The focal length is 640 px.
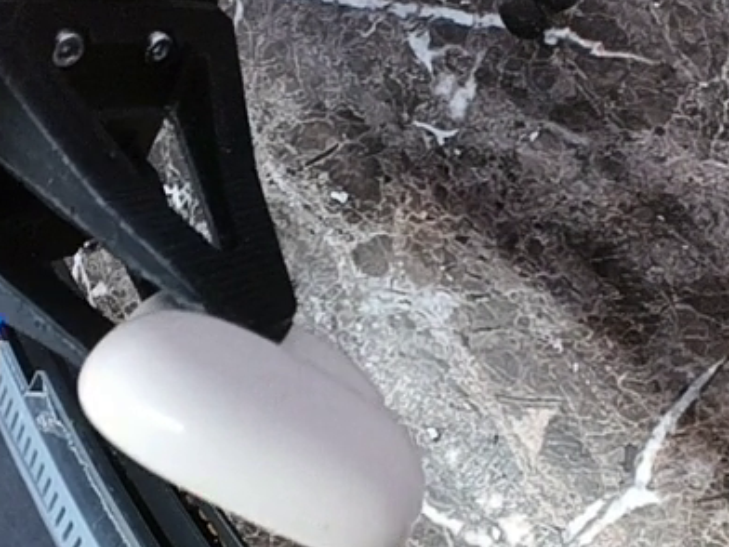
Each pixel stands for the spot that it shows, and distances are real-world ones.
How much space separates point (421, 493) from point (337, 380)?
20 mm

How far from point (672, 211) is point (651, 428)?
6.6 cm

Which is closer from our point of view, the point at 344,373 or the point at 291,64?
the point at 344,373

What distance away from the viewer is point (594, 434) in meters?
0.18

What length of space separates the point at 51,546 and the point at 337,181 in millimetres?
275

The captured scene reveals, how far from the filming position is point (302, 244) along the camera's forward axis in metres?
0.25

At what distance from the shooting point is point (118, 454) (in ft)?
1.00

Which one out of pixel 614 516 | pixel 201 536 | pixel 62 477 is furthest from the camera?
pixel 62 477

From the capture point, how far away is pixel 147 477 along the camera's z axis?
288mm

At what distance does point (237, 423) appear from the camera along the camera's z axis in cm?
7.6

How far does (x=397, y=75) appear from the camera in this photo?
0.24 metres

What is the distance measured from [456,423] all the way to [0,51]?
0.17 metres

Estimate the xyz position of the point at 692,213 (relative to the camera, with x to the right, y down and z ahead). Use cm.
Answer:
(10.0, -2.0, 17.7)

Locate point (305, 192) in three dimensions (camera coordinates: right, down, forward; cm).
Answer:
(-2.3, -3.3, 25.5)

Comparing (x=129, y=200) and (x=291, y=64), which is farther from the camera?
(x=291, y=64)

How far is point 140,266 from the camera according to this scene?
99 mm

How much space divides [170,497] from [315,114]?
0.18 metres

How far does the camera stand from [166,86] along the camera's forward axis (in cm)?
12.8

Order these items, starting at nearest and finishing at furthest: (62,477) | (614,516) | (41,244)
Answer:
(41,244), (614,516), (62,477)

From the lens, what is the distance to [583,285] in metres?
0.19

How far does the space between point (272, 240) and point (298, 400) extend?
0.04 m

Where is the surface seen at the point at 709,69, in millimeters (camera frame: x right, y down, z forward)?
(110, -66, 177)

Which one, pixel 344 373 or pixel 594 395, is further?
pixel 594 395
